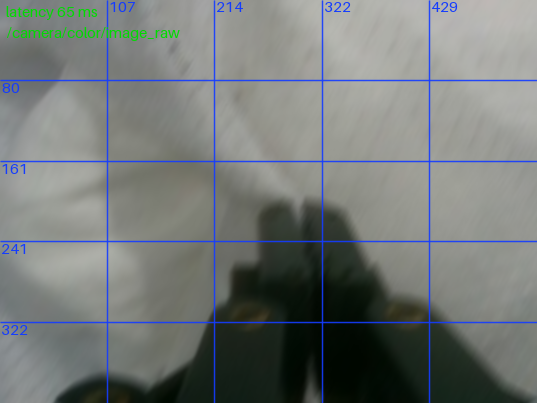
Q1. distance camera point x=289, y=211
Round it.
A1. 11 cm

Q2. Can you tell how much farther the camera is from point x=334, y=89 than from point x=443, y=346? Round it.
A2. 7 cm

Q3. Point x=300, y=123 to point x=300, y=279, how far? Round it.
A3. 7 cm

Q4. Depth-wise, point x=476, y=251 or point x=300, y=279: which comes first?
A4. point x=300, y=279

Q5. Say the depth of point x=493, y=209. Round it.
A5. 13 cm

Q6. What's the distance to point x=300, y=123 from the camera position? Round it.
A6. 14 cm

